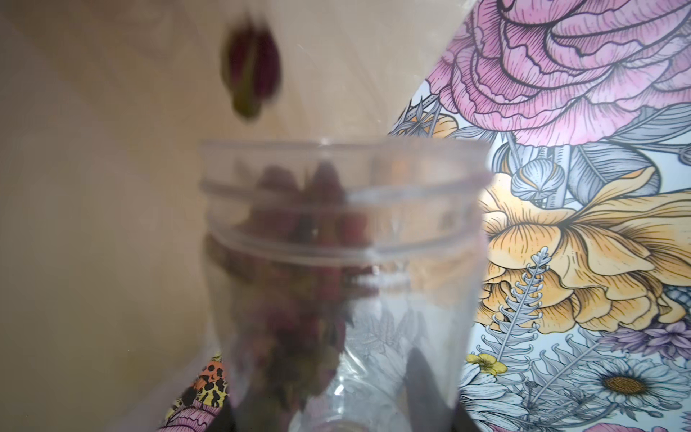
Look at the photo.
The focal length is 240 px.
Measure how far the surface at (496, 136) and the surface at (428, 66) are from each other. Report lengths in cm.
21.2 centimeters.
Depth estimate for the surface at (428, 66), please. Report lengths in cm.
13.4 centimeters.
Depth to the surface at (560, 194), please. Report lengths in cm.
29.5 centimeters.
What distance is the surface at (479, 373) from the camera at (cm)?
49.4 centimeters.
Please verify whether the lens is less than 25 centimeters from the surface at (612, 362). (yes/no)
No.
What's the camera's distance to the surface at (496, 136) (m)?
0.291 meters.
